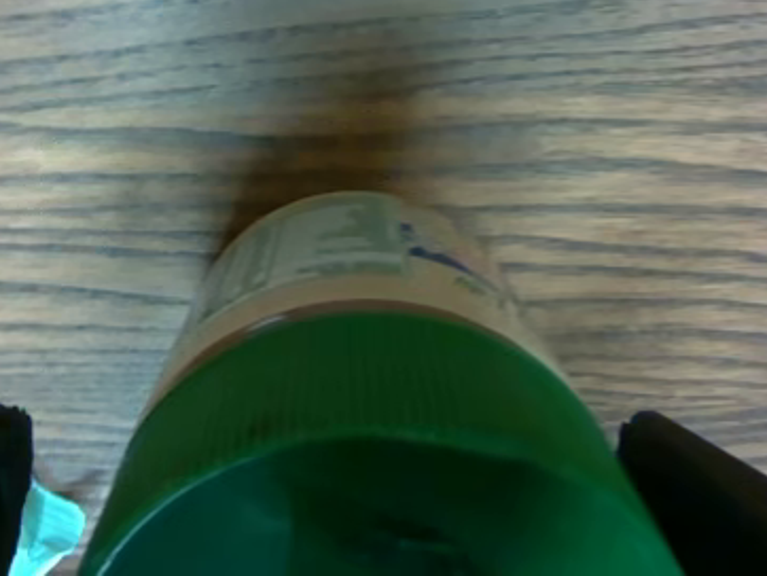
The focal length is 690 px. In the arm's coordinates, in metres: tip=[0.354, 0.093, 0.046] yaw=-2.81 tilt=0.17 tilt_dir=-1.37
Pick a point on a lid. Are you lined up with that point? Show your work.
Lid: pixel (371, 445)
Going straight down, the gripper lands at: (321, 291)
Error right in the picture: about 0.004 m
Error up in the picture: about 0.018 m, ignoring height (the point only appears below the landing spot because of the viewpoint)
Picture right, in the arm's axes = (cos(yaw), sin(yaw)) = (cos(-2.81), sin(-2.81)) = (-0.946, -0.326)
Picture up, in the arm's axes = (-sin(yaw), cos(yaw)) = (0.326, -0.946)
Move = error right * picture right + error up * picture up = 0.004 * (-0.946, -0.326) + 0.018 * (0.326, -0.946) = (0.002, -0.018) m
Target = tip + move = (0.354, 0.093) + (0.002, -0.018) = (0.356, 0.075) m
Length of the move = sqrt(0.002^2 + (-0.018)^2) = 0.018 m
Lined up (within 0.02 m)? 0.018 < 0.02, so yes
